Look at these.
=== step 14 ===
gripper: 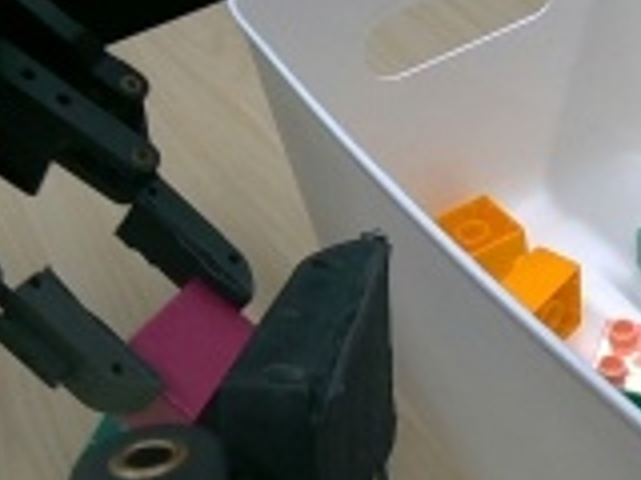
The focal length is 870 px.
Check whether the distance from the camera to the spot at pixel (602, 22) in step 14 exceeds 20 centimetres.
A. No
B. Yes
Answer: B
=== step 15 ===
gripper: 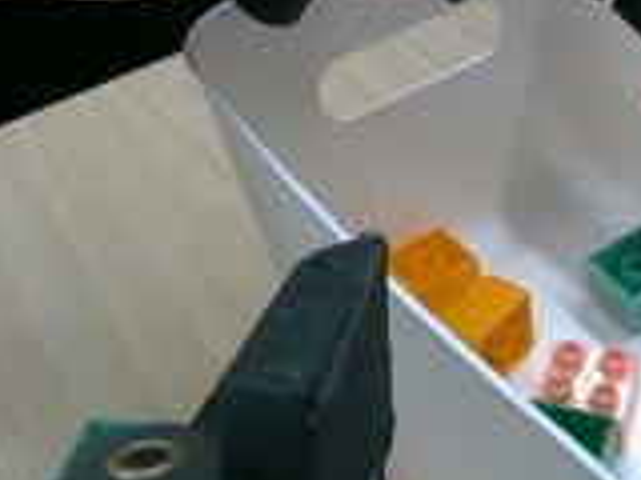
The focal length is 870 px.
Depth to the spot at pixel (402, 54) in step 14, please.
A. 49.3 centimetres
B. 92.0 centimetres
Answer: A
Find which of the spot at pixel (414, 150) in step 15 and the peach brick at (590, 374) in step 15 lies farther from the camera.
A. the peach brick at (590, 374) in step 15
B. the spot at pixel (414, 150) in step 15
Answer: B
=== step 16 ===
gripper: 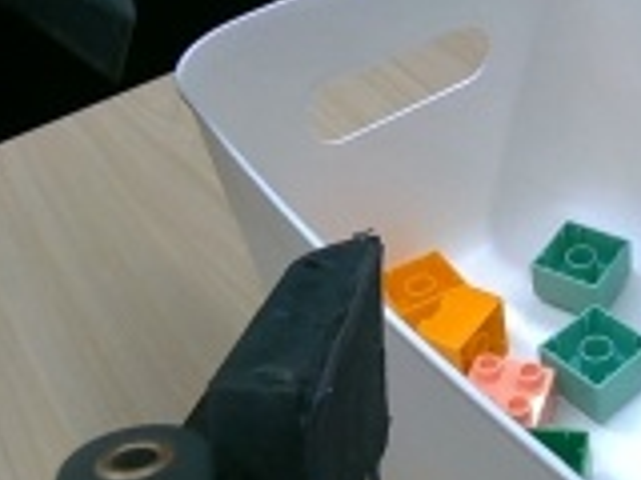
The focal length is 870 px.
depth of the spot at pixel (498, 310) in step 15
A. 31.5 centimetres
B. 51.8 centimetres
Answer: A
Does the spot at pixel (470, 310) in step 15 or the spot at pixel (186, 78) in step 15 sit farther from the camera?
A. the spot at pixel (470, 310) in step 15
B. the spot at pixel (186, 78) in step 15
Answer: B
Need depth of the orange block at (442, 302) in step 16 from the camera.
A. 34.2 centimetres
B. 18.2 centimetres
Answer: A
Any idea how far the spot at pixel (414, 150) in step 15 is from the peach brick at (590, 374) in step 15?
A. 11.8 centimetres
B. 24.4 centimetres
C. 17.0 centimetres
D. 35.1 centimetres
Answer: A
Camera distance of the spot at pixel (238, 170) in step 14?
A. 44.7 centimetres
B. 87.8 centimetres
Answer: A
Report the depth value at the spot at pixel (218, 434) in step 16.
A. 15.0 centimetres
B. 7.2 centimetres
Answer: B
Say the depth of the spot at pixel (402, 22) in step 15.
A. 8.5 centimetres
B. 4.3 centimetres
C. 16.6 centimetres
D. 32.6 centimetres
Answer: D
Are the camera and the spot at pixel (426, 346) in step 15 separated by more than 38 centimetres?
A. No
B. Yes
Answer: A
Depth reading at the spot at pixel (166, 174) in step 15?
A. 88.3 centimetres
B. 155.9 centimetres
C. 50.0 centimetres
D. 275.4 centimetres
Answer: C
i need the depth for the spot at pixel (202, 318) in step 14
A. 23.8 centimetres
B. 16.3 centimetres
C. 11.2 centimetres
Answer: A
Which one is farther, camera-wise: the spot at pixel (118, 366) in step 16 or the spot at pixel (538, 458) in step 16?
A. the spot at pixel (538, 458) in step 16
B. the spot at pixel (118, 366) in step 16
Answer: B
